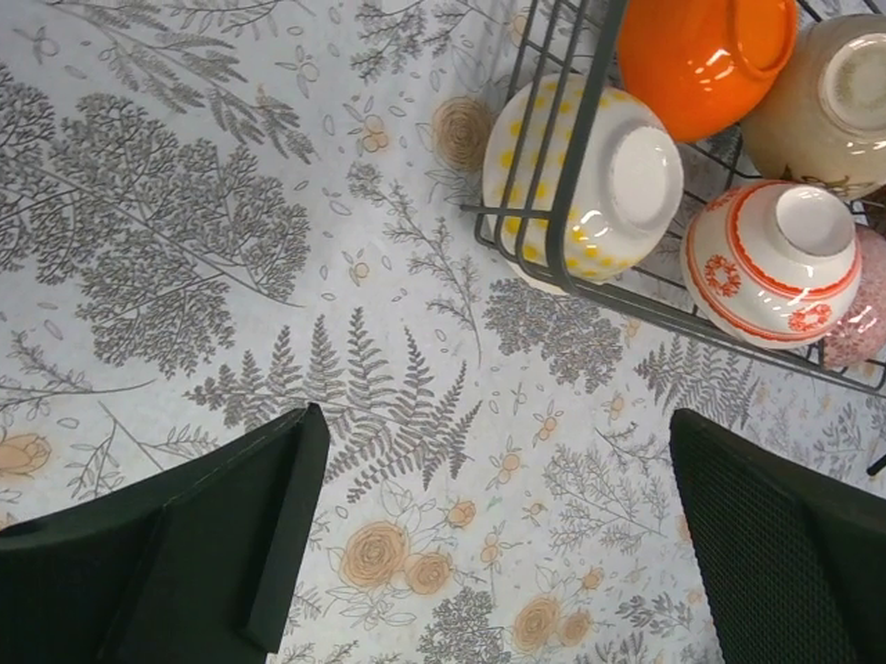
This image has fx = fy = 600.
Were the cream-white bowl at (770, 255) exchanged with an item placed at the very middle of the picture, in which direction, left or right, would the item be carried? right
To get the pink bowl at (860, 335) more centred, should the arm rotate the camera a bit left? no
